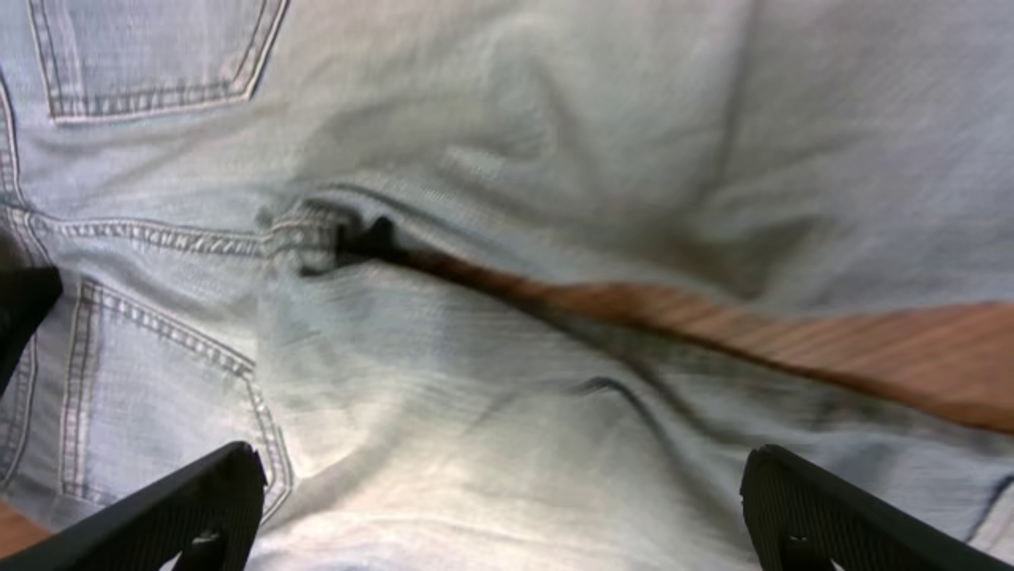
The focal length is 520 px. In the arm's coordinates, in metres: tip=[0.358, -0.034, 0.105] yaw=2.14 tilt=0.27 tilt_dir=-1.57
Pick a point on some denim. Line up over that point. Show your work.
Denim: at (737, 149)
Going straight down, the gripper lands at: (569, 293)
Offset right in the picture ≈ 0.054 m
Offset up in the picture ≈ 0.055 m
Picture right, in the arm's axes = (cos(yaw), sin(yaw)) = (cos(2.14), sin(2.14)) = (-0.539, 0.842)
Picture up, in the arm's axes = (-sin(yaw), cos(yaw)) = (-0.842, -0.539)
Move = offset right × picture right + offset up × picture up = 0.054 × (-0.539, 0.842) + 0.055 × (-0.842, -0.539) = (-0.075, 0.016) m
Target = tip + move = (0.358, -0.034) + (-0.075, 0.016) = (0.283, -0.018) m
Distance to move = √((-0.075)² + 0.016²) = 0.077 m
Lined up to begin with (within 0.02 m)? 0.077 ≥ 0.02, so no
